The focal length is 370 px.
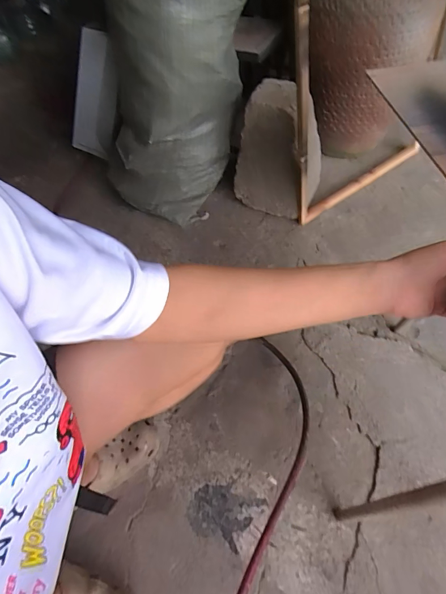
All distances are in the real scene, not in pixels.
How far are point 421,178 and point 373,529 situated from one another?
2.907 feet

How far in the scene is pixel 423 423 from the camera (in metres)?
0.721

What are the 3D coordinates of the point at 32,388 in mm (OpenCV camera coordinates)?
(-157, 73, 328)

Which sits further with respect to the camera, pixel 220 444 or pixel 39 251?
pixel 220 444

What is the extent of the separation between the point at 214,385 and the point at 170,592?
32.9cm

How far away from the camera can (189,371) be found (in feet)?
1.687

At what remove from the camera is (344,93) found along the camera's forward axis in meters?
0.881

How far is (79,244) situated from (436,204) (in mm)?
1000

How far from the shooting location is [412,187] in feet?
3.356

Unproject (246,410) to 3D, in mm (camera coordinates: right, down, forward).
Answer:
(50, 222, 777)

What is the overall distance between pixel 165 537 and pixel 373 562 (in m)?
0.345

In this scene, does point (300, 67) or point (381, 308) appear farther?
point (300, 67)

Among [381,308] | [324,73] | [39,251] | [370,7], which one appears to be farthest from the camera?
[324,73]

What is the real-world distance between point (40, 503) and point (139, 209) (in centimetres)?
82.0

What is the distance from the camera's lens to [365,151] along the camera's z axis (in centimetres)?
106.6

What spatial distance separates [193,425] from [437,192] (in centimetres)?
88.9

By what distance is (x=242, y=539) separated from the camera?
67.4 centimetres

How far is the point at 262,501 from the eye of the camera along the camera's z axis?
0.697 m

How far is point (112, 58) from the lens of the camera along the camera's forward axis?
2.798ft

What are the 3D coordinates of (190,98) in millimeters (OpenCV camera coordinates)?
(-74, -464, 821)

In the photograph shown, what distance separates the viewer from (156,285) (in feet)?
1.184

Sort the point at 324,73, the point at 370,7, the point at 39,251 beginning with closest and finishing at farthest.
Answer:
the point at 39,251
the point at 370,7
the point at 324,73

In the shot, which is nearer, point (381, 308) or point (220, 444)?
point (381, 308)
